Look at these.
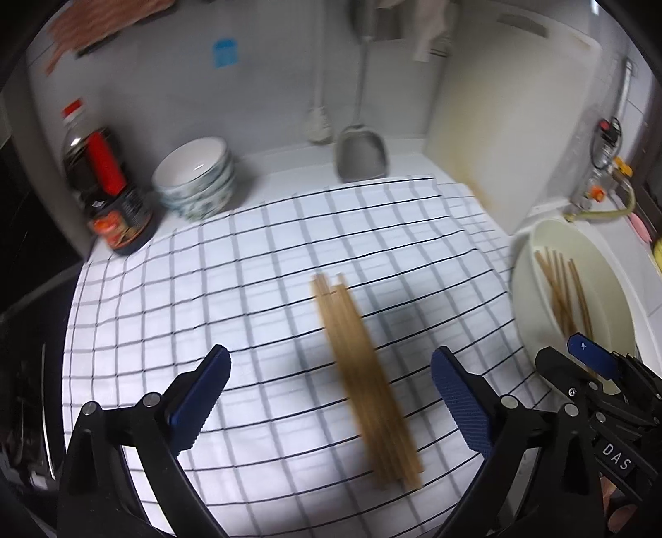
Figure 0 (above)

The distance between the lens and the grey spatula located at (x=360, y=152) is 35.6 cm.
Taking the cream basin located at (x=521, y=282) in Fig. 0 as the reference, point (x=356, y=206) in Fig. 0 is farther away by 10.2 cm.
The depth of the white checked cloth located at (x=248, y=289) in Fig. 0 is 28.6 cm.
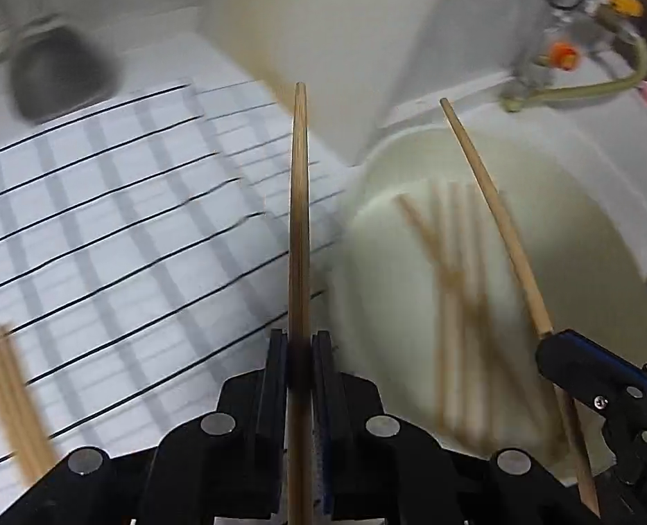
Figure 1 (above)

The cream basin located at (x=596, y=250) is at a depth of 35.0 cm.
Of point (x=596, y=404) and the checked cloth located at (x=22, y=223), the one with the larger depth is the checked cloth located at (x=22, y=223).
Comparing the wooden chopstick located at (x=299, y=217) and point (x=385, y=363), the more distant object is point (x=385, y=363).
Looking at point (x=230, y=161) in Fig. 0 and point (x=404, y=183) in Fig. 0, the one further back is point (x=404, y=183) in Fig. 0.
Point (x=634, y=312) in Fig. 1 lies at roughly 30.4 cm from the camera.
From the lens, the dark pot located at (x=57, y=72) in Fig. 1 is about 28.3 cm away.
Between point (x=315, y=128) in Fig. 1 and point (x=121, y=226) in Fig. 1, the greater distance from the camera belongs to point (x=315, y=128) in Fig. 1.
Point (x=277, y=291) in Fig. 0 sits 28.6 cm from the camera.
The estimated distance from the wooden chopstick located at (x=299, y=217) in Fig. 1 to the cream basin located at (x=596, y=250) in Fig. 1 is 33.1 cm.
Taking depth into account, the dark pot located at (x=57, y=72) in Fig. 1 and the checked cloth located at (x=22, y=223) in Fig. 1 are 13.3 cm apart.
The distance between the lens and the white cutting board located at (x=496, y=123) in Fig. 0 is 29.6 cm.
